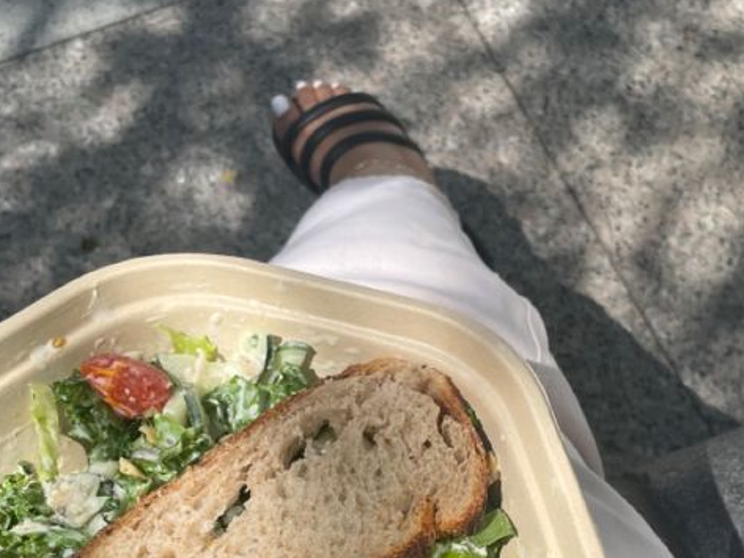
How far does the cherry tomato slice @ x=126, y=384 lie from the point of view of this shot in cm? Roughly is fine. Just the number. 45
please estimate depth for the slice of sourdough bread @ x=261, y=538
Measure in cm. Roughly is fine. Just the number. 45
